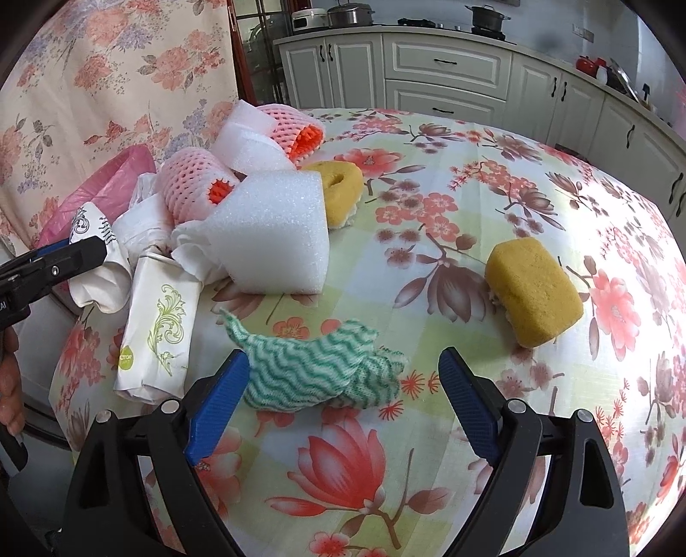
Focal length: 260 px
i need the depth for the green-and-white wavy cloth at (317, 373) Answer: 11.2 cm
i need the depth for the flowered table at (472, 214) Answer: 20.4 cm
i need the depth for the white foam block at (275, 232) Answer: 12.7 cm
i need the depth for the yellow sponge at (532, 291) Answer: 12.2 cm
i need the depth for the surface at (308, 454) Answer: 11.9 cm
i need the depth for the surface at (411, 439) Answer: 11.8 cm
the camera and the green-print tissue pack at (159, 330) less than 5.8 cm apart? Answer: no
